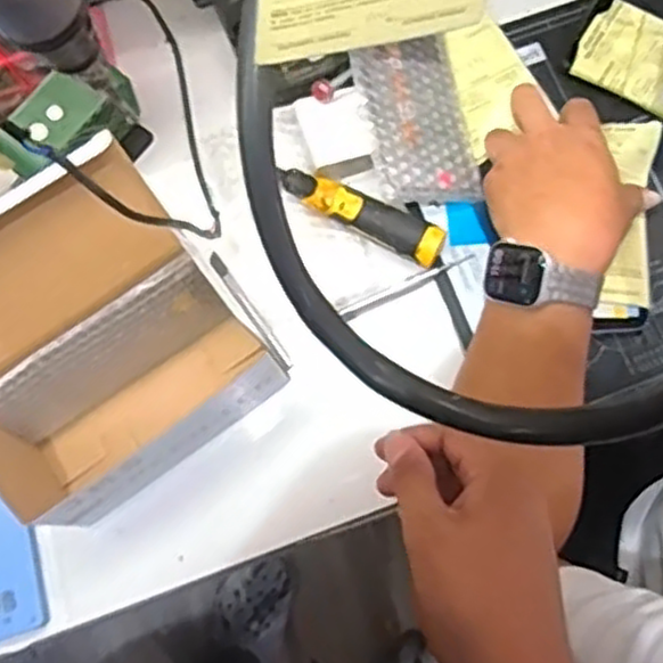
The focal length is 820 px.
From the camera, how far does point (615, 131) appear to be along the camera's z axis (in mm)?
603

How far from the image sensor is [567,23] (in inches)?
25.46

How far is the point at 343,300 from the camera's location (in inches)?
24.44

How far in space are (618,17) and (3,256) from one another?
1.594 feet

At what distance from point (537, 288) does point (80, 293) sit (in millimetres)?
289

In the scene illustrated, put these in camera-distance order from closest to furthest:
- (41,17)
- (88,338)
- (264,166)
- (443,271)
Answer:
(41,17) < (264,166) < (88,338) < (443,271)

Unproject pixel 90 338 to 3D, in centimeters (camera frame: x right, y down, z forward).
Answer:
(-15.6, 0.4, 55.7)

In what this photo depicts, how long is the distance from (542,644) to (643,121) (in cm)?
41.3

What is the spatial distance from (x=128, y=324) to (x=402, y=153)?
0.232 metres

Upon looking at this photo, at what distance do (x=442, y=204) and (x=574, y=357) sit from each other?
0.178m

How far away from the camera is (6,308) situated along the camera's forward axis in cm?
52.5

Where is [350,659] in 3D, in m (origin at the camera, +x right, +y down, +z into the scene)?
(0.032, 0.498, 1.282)

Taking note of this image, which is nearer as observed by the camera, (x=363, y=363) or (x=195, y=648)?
(x=363, y=363)

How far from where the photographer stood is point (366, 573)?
1309 mm

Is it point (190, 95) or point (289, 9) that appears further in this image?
point (190, 95)

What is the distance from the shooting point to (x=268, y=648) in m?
1.246

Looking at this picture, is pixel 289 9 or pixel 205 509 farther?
pixel 205 509

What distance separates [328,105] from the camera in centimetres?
62.7

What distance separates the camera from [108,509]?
0.597 m

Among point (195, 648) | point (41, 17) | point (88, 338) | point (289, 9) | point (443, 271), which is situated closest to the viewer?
point (41, 17)

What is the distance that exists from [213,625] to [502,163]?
97.7 cm

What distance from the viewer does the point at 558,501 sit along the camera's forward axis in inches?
20.30

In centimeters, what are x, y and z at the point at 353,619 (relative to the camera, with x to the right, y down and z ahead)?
(3.8, 44.3, 129.7)
